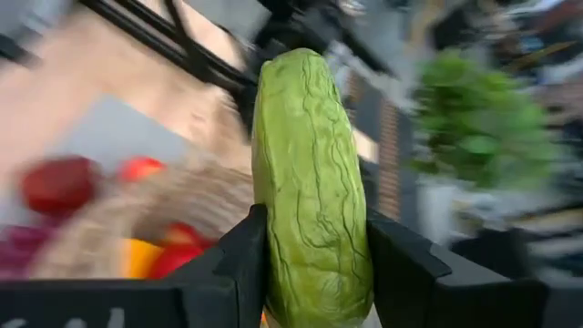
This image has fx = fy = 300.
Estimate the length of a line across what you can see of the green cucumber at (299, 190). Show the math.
Physical size ≈ 3.8 cm
Opposite edges: (255, 195), (361, 184)
Size in the image = √((361 − 255)² + (195 − 184)²) = 107 px
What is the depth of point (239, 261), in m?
0.065
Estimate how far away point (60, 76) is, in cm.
46.7
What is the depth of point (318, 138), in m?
0.099
